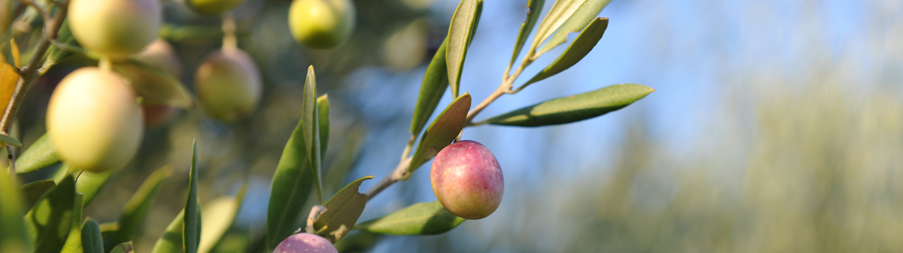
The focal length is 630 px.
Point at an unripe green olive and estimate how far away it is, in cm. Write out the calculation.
Position in the image: (94, 120)
Endpoints: (79, 68), (108, 170)
Span in pixels = √((108 - 79)² + (170 - 68)²) = 106 px
Real span ≈ 2.1 cm
Depth = focal length · real span / span in pixels = 630 · 2.1 / 106 = 12.5 cm
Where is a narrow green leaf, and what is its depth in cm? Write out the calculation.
Position in the image: (574, 107)
Endpoints: (486, 121), (654, 90)
Span in pixels = √((654 - 486)² + (121 - 90)²) = 171 px
Real span ≈ 4.6 cm
Depth = focal length · real span / span in pixels = 630 · 4.6 / 171 = 16.9 cm
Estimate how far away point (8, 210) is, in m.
0.087
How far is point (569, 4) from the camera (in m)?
0.166
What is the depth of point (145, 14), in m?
0.130
